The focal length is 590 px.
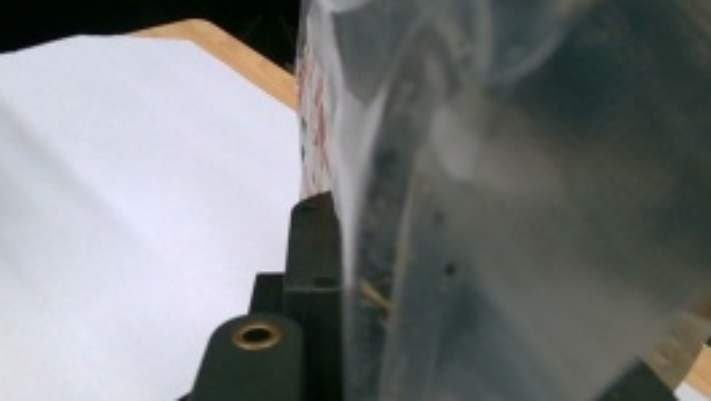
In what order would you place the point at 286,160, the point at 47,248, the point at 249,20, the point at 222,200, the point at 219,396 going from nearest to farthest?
1. the point at 219,396
2. the point at 47,248
3. the point at 222,200
4. the point at 286,160
5. the point at 249,20

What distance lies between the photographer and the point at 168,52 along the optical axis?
67.8 centimetres

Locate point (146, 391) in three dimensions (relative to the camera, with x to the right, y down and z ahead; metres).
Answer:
(-0.129, 0.118, 0.355)

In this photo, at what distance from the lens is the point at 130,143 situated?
0.536 metres

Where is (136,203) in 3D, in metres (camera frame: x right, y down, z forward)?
(-0.182, 0.002, 0.478)

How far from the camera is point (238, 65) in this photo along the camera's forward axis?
2.304 feet

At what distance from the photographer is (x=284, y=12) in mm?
1635

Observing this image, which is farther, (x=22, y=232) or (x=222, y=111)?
(x=222, y=111)

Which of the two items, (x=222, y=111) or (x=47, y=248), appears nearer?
(x=47, y=248)

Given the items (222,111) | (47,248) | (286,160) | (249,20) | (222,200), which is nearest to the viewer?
(47,248)

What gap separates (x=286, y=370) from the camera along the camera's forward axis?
2.62 inches

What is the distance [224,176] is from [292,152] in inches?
2.96

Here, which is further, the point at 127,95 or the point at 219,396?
the point at 127,95

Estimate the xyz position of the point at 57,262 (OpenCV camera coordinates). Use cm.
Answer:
(-21.7, 4.5, 41.7)

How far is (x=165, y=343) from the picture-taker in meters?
0.383

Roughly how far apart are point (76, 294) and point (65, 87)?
28.1 cm

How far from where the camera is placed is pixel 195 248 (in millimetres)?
452

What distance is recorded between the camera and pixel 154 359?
0.373 meters

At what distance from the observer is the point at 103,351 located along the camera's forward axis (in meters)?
0.370

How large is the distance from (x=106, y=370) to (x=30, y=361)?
0.046 metres

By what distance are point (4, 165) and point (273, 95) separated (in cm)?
28.4

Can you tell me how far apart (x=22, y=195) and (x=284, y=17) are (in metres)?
1.293

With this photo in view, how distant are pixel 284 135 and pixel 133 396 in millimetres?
307
